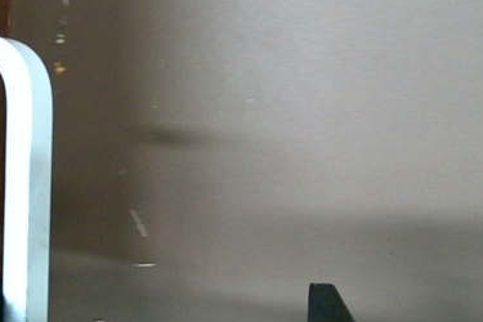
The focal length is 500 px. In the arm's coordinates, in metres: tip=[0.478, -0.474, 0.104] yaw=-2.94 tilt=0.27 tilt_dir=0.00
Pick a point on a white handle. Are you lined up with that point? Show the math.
White handle: at (26, 204)
Where the gripper would land: (230, 212)
Gap right in the image ≈ -0.027 m
Gap up in the image ≈ 0.037 m
Image right, in the arm's axes = (cos(yaw), sin(yaw)) = (cos(-2.94), sin(-2.94)) = (-0.980, -0.200)
Image up, in the arm's axes = (-sin(yaw), cos(yaw)) = (0.200, -0.980)
Move = gap right × image right + gap up × image up = -0.027 × (-0.980, -0.200) + 0.037 × (0.200, -0.980) = (0.034, -0.031) m
Goal = tip + move = (0.478, -0.474) + (0.034, -0.031) = (0.512, -0.505) m
Length of the move = √(0.034² + (-0.031)²) = 0.046 m
Lined up (within 0.02 m)? 0.046 ≥ 0.02, so no
